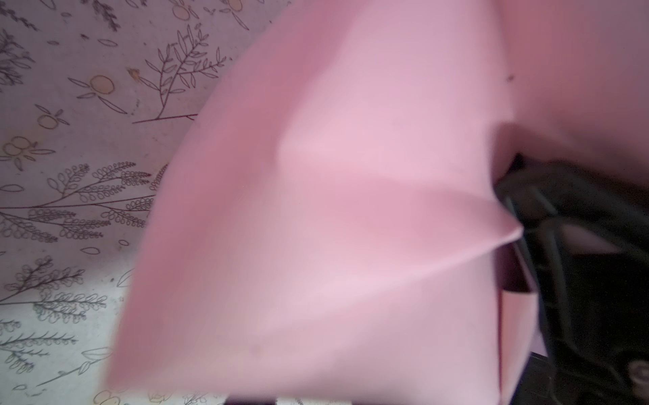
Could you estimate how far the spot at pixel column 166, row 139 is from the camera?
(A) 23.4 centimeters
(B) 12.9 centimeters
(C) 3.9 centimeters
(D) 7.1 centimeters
(B)
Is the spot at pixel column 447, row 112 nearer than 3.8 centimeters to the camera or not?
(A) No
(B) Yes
(A)
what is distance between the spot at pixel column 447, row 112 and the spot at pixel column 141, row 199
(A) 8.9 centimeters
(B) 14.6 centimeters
(B)
